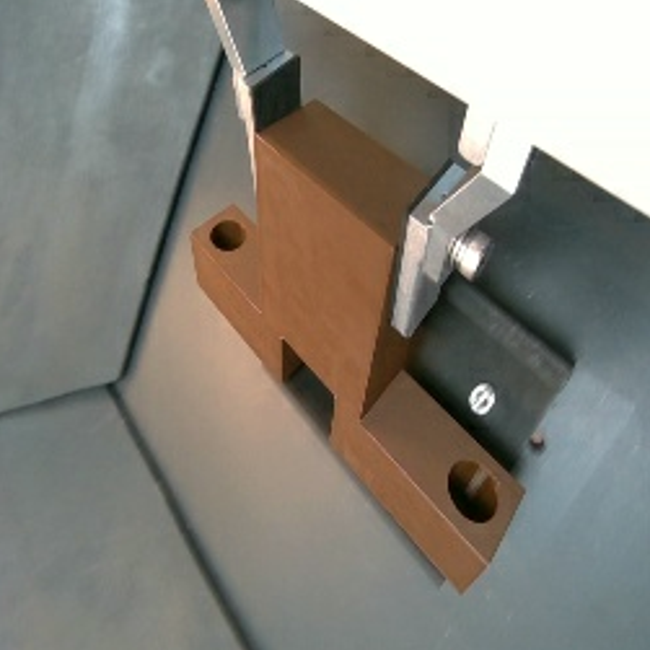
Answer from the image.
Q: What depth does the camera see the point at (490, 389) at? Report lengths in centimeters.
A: 18.6 cm.
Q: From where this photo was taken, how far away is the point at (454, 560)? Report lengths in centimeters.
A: 15.0 cm.
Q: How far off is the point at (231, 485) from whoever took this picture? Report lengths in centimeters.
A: 28.6 cm.
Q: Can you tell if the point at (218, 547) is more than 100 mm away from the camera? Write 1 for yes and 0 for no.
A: 1
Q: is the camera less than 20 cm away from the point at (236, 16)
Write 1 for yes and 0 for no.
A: 1
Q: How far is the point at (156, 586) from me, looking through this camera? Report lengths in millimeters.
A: 288 mm.
